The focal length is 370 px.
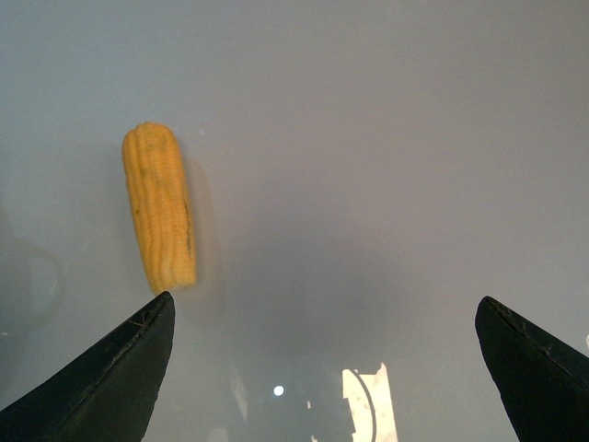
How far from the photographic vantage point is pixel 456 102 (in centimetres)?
38.8

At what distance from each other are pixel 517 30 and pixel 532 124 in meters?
0.121

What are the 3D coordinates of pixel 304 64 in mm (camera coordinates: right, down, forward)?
(11, -180, 409)

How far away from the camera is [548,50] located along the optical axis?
40.3 cm

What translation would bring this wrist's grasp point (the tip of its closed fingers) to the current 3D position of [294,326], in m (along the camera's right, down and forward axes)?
(-0.008, 0.068, 0.229)

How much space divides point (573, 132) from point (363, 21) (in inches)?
10.05

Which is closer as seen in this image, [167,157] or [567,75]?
[167,157]

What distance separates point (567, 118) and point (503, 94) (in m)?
0.067

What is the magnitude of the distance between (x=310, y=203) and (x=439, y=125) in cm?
16.0

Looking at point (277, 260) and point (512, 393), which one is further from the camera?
point (277, 260)

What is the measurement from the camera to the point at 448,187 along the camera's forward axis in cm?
36.1

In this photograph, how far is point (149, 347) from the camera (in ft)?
0.273

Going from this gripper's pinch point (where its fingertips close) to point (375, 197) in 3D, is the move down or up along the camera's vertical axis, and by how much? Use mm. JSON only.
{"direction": "up", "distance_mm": 50}

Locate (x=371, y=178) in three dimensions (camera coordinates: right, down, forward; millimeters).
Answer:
(77, -47, 366)

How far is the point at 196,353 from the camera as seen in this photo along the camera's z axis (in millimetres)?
324

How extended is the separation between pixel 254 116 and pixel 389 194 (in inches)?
6.47

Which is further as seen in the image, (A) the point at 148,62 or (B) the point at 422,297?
(A) the point at 148,62

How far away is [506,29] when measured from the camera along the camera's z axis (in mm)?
413

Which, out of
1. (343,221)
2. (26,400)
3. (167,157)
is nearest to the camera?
(26,400)

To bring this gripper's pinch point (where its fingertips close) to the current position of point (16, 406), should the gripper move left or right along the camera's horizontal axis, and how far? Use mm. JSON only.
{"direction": "left", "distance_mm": 55}

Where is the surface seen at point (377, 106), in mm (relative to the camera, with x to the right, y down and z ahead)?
(89, -127, 390)

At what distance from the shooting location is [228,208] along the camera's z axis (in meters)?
0.361

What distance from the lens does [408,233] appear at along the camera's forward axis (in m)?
0.350

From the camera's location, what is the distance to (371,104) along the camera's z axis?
39.1 cm

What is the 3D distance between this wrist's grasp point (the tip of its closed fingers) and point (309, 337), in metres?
0.239

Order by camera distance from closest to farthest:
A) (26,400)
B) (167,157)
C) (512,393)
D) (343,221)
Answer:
(26,400) → (512,393) → (167,157) → (343,221)

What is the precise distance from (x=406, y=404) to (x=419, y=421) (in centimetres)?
1.6
